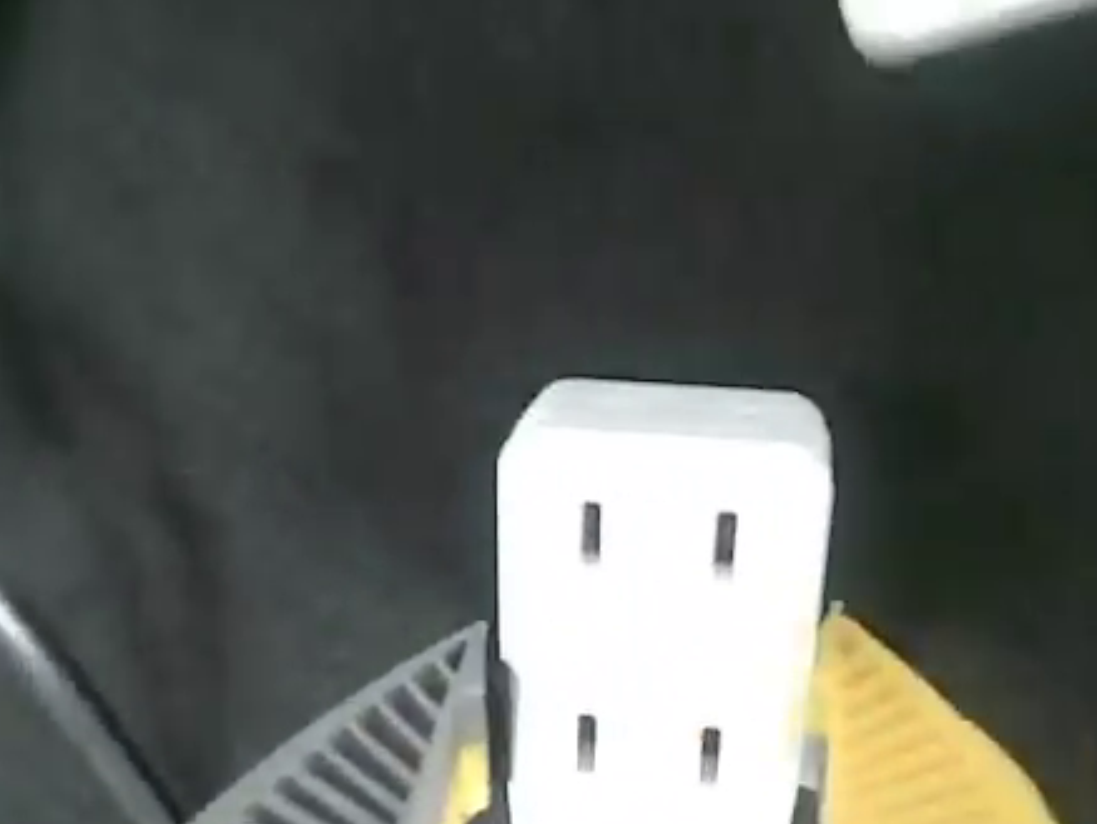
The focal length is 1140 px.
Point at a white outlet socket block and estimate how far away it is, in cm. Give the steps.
Location: (661, 511)
Edges: (500, 636), (813, 658)
Span in pixels = √((813 − 500)² + (658 − 636)²) = 314 px
Real span ≈ 3.0 cm
Depth = focal length × real span ÷ span in pixels = 1140 × 3.0 ÷ 314 = 10.9 cm
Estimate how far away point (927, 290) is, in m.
0.113
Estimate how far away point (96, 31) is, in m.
0.116
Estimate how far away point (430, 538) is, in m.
0.129
